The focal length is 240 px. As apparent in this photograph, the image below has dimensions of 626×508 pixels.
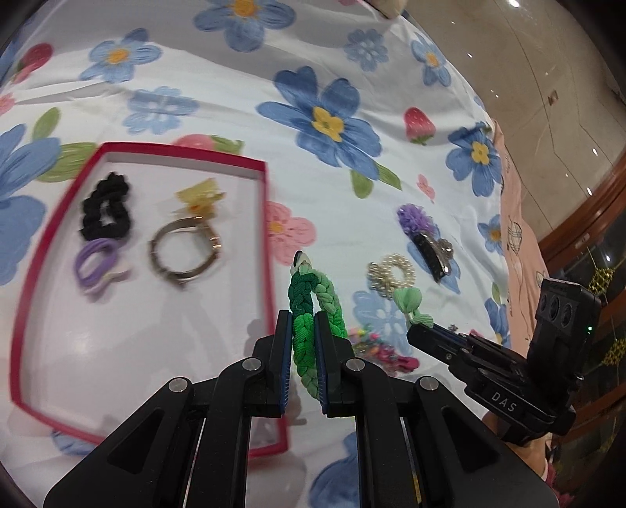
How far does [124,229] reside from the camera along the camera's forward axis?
169mm

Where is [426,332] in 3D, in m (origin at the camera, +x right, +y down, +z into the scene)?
(0.099, 0.060, 0.166)

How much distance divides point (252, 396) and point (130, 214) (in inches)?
8.36

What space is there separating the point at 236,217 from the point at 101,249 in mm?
140

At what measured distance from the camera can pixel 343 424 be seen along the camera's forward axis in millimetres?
169

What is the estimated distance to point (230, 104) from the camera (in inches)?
12.33

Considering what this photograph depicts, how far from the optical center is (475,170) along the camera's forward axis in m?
0.56

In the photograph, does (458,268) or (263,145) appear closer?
(263,145)

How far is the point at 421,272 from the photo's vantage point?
34.2 cm

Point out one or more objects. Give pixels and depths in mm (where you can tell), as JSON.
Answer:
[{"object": "braided green hair tie", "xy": [309, 312]}, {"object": "red tray", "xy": [245, 254], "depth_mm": 224}]

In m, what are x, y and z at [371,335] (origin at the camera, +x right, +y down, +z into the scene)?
(0.073, 0.083, 0.238)

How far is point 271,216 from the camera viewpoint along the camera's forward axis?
266 millimetres

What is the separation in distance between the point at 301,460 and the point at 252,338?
10.9 cm

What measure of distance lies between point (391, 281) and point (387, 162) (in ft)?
1.07

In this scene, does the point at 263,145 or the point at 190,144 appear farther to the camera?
the point at 263,145

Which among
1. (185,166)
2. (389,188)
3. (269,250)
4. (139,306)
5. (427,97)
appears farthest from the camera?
(427,97)

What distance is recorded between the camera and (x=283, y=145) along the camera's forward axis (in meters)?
0.33

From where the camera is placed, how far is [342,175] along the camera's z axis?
0.35 meters
